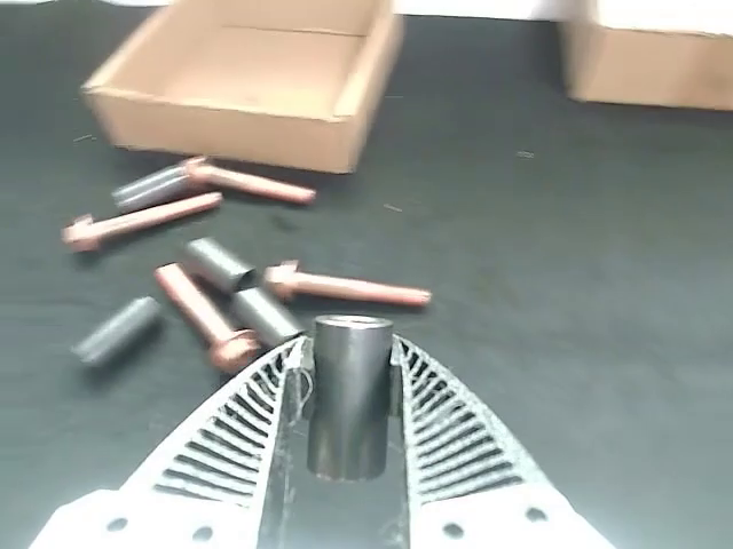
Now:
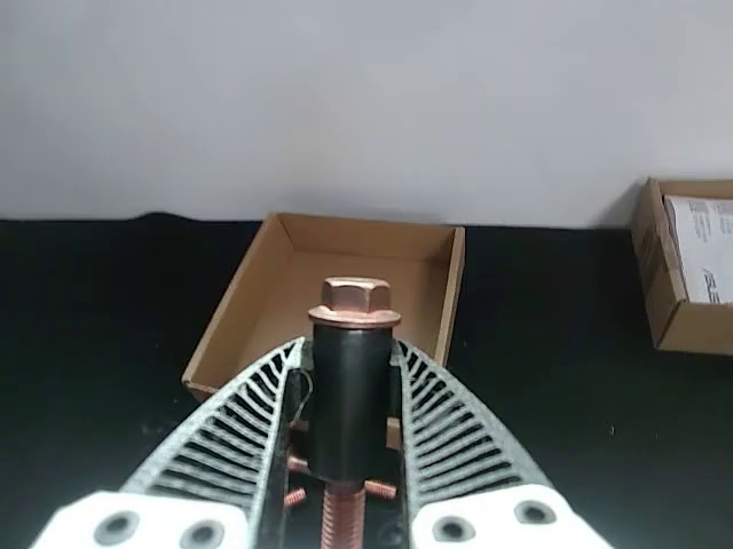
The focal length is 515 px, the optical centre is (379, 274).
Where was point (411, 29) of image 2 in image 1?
out of view
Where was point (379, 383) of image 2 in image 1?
moved
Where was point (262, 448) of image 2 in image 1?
on the gripper
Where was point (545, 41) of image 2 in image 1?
out of view
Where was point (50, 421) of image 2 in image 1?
out of view
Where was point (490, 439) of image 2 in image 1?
on the gripper
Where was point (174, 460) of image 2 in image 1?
on the gripper
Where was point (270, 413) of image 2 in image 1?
on the gripper
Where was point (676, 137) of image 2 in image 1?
out of view
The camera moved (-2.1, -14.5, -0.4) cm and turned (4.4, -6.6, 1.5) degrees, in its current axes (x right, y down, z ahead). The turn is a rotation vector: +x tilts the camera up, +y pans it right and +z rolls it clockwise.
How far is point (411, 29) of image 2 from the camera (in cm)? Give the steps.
Same point in image 1: out of view, so can't triangulate
Depth by eye ≈ 32.3 cm
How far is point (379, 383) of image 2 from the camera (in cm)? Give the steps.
Same point in image 1: it moved, so can't triangulate
Depth by eye ≈ 12.9 cm
